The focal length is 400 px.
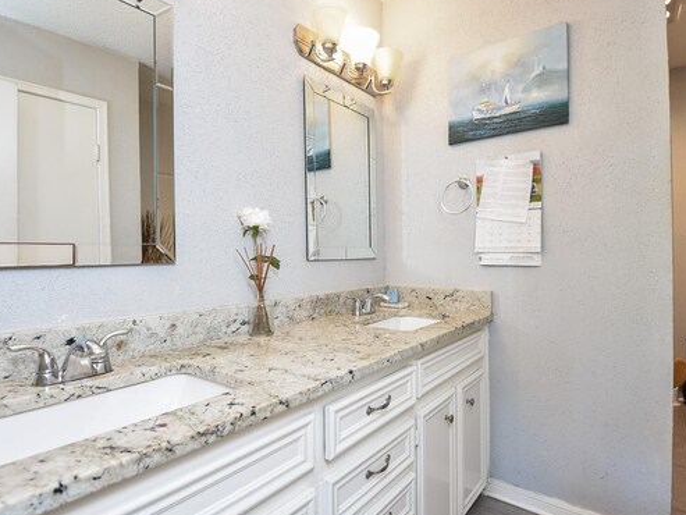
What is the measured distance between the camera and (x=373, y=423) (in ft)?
3.49

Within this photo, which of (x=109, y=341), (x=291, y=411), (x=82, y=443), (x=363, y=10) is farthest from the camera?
(x=363, y=10)

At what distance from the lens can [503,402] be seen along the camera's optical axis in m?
1.81

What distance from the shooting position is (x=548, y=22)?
1.66 meters

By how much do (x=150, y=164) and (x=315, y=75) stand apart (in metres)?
0.89

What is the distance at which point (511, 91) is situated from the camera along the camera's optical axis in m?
1.74

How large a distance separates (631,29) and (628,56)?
10 centimetres

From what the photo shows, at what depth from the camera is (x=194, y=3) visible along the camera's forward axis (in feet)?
4.25

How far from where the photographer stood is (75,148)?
41.8 inches

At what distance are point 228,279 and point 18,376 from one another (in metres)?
0.59

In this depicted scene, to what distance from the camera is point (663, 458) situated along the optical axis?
143 centimetres

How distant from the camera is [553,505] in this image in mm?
1661

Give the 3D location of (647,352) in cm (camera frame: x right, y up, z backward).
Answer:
(117, -37, -146)

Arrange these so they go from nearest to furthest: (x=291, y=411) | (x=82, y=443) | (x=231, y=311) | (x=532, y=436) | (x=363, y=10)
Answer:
1. (x=82, y=443)
2. (x=291, y=411)
3. (x=231, y=311)
4. (x=532, y=436)
5. (x=363, y=10)

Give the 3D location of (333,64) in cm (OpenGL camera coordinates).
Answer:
(-4, 88, -181)

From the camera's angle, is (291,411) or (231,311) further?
(231,311)

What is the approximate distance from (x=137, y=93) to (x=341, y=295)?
1.10m

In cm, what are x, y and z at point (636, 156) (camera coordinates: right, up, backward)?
(114, 39, -147)

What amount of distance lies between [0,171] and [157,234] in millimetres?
363

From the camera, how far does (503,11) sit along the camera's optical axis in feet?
5.83

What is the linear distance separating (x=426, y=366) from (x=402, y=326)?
52cm

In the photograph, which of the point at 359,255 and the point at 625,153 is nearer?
the point at 625,153

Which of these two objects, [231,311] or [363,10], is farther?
[363,10]
